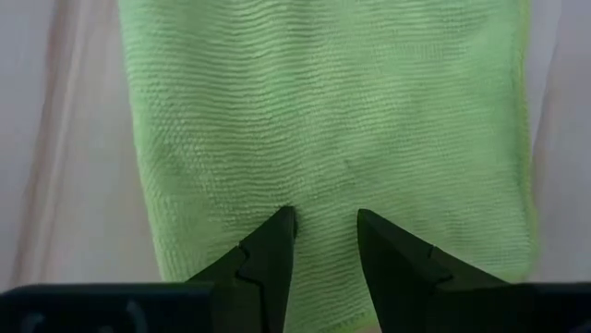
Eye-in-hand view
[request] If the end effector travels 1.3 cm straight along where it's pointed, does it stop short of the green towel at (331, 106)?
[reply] yes
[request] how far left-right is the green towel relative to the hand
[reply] 0.3 cm right
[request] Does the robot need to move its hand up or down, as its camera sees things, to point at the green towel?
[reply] up
